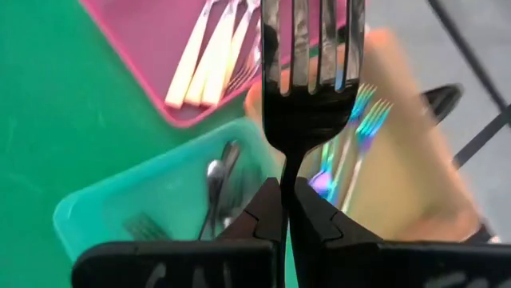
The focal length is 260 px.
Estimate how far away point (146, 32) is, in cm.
29.4
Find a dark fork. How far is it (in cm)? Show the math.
Location: (306, 113)
Endpoints: (263, 117), (348, 117)
Size in the image = 348 - 263 = 85 px
Real size ≈ 2.7 cm
Depth = focal length · real size / size in the image = 260 · 2.7 / 85 = 8.3 cm
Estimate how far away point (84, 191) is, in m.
0.265
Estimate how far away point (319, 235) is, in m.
0.062
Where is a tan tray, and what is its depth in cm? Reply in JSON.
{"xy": [412, 205], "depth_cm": 35.0}
